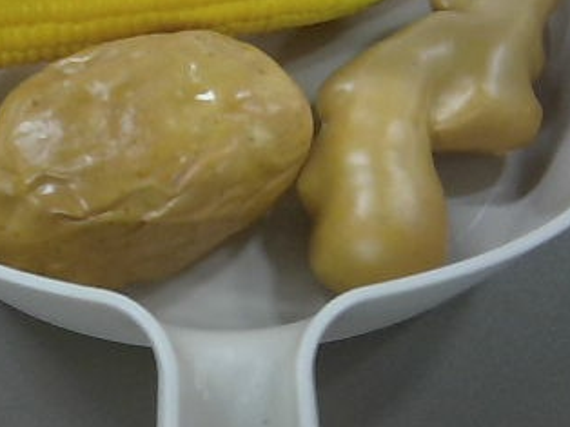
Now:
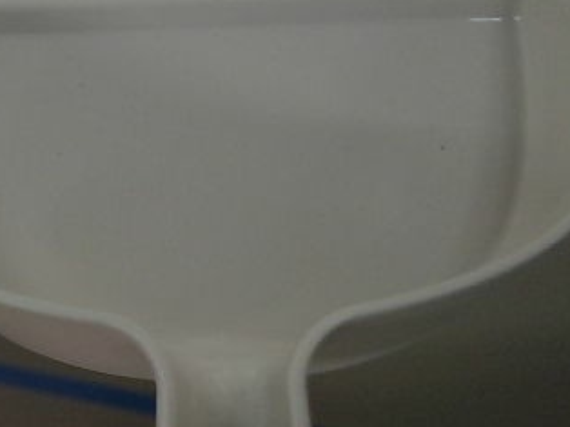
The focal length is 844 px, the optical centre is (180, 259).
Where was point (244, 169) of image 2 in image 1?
out of view
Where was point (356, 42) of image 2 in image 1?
out of view
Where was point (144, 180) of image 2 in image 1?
out of view
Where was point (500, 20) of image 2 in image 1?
out of view
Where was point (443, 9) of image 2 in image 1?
out of view
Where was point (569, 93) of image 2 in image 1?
out of view
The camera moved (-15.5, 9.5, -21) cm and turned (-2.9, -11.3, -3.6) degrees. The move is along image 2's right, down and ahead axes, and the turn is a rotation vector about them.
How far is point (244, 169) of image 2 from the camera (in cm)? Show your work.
Same point in image 1: out of view, so can't triangulate
Depth by eye ≈ 23.8 cm
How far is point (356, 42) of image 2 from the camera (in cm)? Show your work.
Same point in image 1: out of view, so can't triangulate
Depth by eye ≈ 24.5 cm
